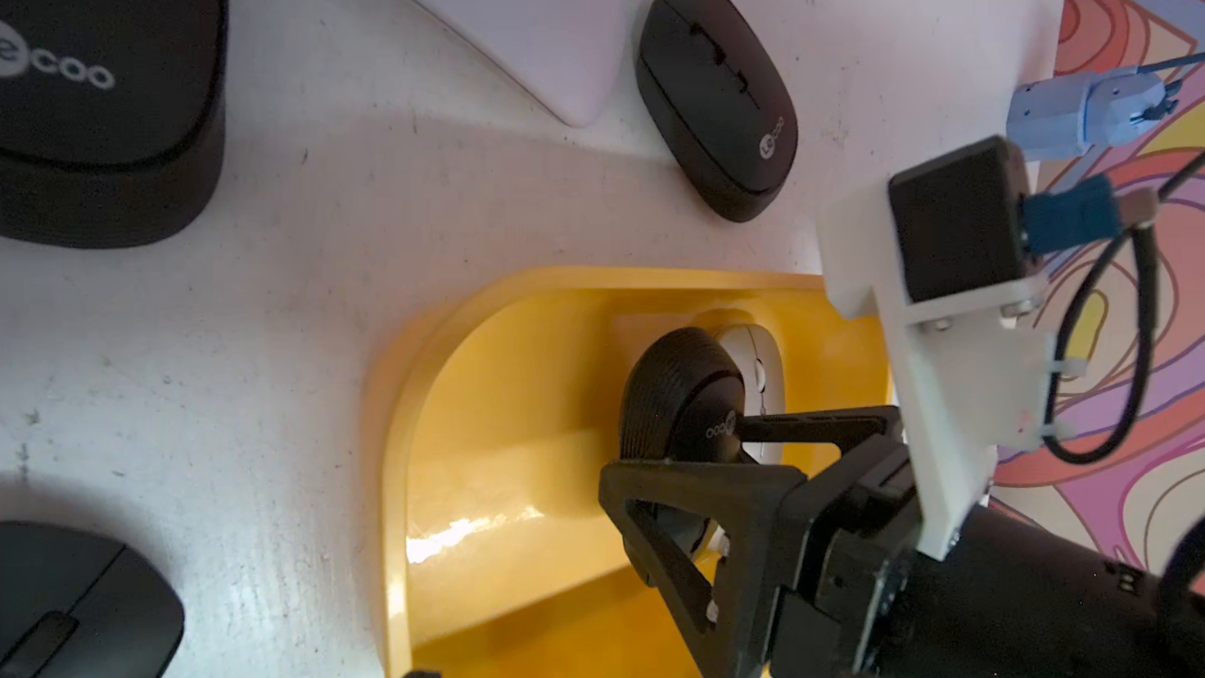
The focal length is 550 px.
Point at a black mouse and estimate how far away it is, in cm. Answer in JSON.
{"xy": [710, 86], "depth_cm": 22.1}
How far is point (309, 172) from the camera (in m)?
0.158
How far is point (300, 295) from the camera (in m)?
0.161
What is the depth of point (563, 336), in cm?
22.0
